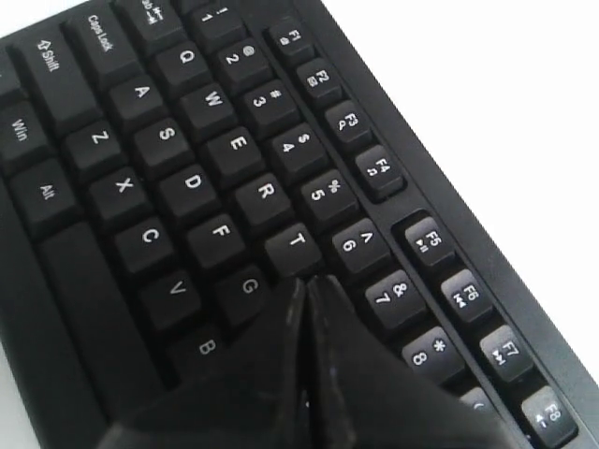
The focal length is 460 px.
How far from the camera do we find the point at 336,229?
0.145 metres

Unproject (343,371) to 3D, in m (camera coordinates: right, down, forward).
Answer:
(0.007, 0.025, 0.071)

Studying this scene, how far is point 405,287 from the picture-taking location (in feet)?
0.456

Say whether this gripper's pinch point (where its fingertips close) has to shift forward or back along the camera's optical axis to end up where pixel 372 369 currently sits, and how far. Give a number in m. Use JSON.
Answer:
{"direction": "back", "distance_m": 0.048}

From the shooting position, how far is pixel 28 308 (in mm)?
137

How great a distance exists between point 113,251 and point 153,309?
0.072 feet

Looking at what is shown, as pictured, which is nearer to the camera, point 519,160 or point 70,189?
point 70,189

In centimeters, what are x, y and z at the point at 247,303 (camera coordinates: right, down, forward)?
(-1.5, 2.9, 13.6)

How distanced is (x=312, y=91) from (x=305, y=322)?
3.40 inches

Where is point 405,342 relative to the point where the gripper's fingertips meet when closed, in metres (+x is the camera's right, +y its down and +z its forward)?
(0.030, 0.006, 0.015)

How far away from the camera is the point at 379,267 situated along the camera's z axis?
0.466ft

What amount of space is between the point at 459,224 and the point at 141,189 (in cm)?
10.1

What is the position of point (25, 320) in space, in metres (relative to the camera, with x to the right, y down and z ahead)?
(-0.080, 0.033, 0.137)

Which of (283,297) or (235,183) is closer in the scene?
(283,297)

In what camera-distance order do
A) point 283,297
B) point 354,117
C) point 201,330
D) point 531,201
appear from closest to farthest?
1. point 283,297
2. point 201,330
3. point 354,117
4. point 531,201

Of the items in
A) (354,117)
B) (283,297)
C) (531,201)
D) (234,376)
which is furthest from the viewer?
(531,201)

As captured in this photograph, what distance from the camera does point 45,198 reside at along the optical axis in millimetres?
144

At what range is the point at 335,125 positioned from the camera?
0.154m

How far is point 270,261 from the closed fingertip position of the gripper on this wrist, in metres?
0.029

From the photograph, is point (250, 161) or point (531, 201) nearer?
point (250, 161)

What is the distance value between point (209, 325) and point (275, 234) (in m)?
0.033

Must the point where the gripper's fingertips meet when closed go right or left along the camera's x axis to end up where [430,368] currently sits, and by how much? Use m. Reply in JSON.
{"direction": "right", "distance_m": 0.036}

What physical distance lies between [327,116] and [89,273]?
89 mm

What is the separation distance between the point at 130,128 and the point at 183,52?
0.033m

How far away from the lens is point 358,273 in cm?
14.0

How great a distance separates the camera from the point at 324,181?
0.148 meters

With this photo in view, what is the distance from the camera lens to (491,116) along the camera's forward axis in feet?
0.610
